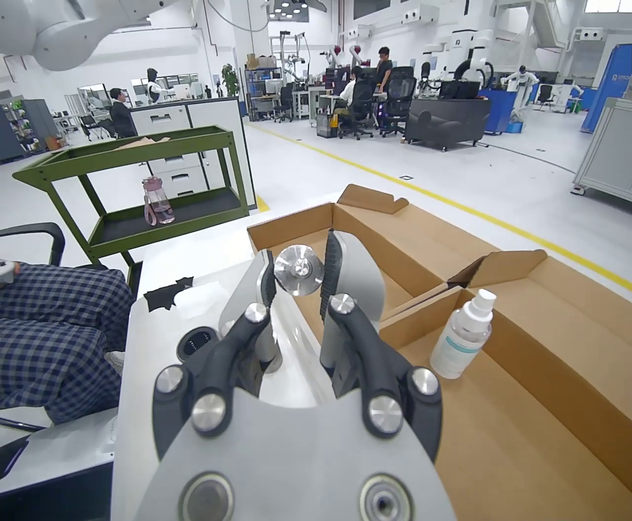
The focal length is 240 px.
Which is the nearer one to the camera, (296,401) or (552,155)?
(296,401)

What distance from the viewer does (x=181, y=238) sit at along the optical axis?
623 mm

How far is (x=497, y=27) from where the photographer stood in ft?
15.050

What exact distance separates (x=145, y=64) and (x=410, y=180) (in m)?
6.571

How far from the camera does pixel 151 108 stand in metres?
1.515

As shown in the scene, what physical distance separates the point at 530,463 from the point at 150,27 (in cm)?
797.8

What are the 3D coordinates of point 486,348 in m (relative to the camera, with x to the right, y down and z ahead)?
(0.242, 0.133, 0.304)

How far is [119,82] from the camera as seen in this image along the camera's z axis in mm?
5040

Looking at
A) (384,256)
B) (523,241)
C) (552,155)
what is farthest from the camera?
(552,155)

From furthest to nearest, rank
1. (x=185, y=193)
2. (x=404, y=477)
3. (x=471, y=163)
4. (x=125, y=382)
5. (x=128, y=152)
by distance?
(x=471, y=163) > (x=185, y=193) > (x=128, y=152) > (x=125, y=382) > (x=404, y=477)

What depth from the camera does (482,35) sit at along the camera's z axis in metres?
2.817

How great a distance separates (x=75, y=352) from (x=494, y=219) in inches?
92.21

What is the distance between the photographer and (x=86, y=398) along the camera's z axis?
0.489 meters

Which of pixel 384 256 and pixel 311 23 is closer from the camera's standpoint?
pixel 384 256

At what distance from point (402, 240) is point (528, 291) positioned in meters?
0.215

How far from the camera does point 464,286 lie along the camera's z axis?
0.335 m

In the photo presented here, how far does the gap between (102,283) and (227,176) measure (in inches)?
34.69

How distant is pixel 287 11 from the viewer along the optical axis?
561.9 centimetres

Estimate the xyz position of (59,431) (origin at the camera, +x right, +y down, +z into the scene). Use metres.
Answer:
(-0.562, 0.413, 0.473)

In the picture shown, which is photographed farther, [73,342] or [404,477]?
[73,342]

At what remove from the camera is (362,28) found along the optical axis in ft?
19.528

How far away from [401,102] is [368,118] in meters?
0.675

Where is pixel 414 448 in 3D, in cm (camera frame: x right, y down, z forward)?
(2.5, 4.5, 5.1)
